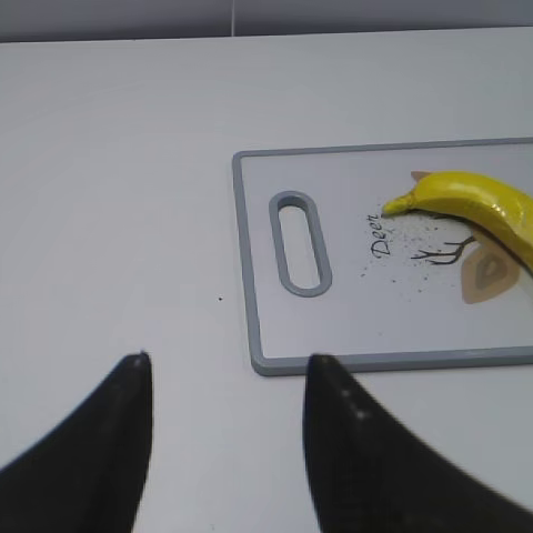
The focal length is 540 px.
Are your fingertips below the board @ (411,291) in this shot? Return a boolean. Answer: true
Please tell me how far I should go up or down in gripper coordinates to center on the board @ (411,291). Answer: down 4 inches
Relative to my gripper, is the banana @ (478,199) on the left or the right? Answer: right
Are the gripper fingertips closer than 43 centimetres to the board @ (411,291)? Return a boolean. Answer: true
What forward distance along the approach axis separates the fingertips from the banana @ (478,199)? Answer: around 13 inches
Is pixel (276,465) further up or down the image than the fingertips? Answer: down
